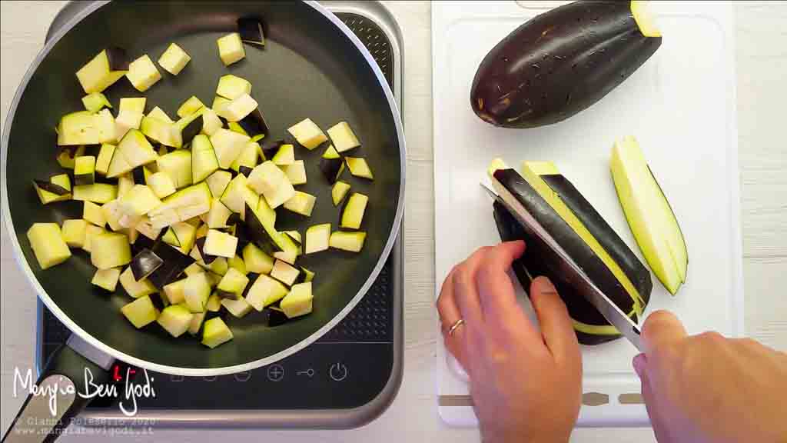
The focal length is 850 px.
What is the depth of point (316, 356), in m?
0.607
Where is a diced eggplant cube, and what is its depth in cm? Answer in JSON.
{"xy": [103, 70], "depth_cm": 60.3}
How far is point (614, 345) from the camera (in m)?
0.610
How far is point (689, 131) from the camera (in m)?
0.628
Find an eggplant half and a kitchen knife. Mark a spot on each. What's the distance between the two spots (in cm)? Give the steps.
Eggplant half: at (576, 244), depth ≈ 57.4 cm
Kitchen knife: at (572, 264), depth ≈ 55.7 cm
Difference in the image plane ≈ 1.5 cm
Depth difference = 57.4 - 55.7 = 1.7 cm
Total distance = sqrt(difference in the image plane^2 + depth difference^2) = sqrt(1.5^2 + 1.7^2) = 2.3 cm
